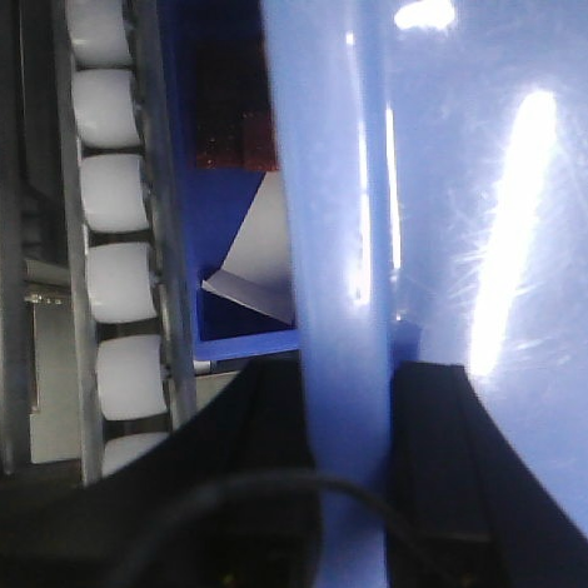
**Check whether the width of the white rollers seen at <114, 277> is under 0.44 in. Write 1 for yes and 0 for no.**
0

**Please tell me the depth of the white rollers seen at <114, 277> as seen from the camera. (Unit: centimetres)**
around 24.4 cm

